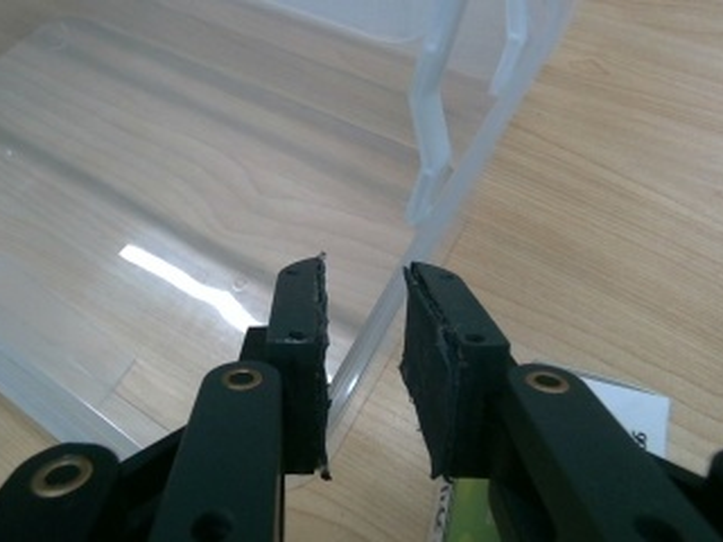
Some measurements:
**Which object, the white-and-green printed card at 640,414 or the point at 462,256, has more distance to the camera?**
the point at 462,256

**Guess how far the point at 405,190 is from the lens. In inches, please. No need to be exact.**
approx. 10 inches

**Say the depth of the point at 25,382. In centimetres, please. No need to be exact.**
approx. 20 centimetres

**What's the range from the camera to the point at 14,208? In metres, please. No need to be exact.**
approx. 0.24 metres

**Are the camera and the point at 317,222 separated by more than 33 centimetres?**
no

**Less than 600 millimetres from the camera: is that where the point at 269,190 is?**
yes

